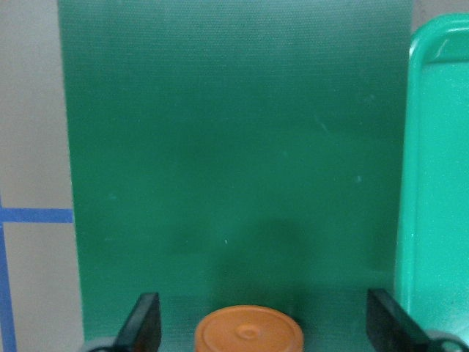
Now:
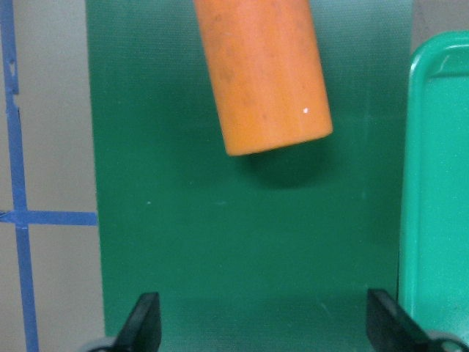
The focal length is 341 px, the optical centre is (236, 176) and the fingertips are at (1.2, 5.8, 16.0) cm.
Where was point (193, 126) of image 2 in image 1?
[176, 121]
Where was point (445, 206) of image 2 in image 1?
[444, 197]
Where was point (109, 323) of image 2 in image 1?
[89, 324]
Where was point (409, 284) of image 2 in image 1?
[405, 278]
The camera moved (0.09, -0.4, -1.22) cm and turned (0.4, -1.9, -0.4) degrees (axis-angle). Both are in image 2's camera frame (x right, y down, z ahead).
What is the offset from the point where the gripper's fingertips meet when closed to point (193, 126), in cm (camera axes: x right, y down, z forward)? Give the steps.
Match in image 1: (176, 121)
Lens distortion: small
With the camera's turn undone = (176, 121) rotated by (-0.4, 1.9, 0.4) degrees = (188, 123)
Disparity in x = 188 - 193 = -5 px, too small to triangulate
Estimated depth ≈ 16.9 cm
Right of the camera = (x - centre x) · depth / focal length = (193 - 236) · 16.9 / 341 = -2.1 cm
Down from the camera = (y - centre y) · depth / focal length = (126 - 176) · 16.9 / 341 = -2.5 cm
From the fingertips = (right, down, depth) - fingertips = (-2.1, -2.5, 16.9) - (1.2, 5.8, 16.0) = (-3.3, -8.3, 0.9) cm
Between the fingers? no
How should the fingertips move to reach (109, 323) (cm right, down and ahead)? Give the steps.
Match in image 1: (89, 324)
Lens distortion: small
With the camera's turn undone = (89, 324) rotated by (-0.4, 1.9, 0.4) degrees = (101, 324)
Disparity in x = 101 - 109 = -8 px, too small to triangulate
Estimated depth ≈ 18.1 cm
Right of the camera = (x - centre x) · depth / focal length = (109 - 236) · 18.1 / 341 = -6.7 cm
Down from the camera = (y - centre y) · depth / focal length = (323 - 176) · 18.1 / 341 = 7.8 cm
From the fingertips = (right, down, depth) - fingertips = (-6.7, 7.8, 18.1) - (1.2, 5.8, 16.0) = (-7.9, 2.0, 2.1) cm
Between the fingers? no
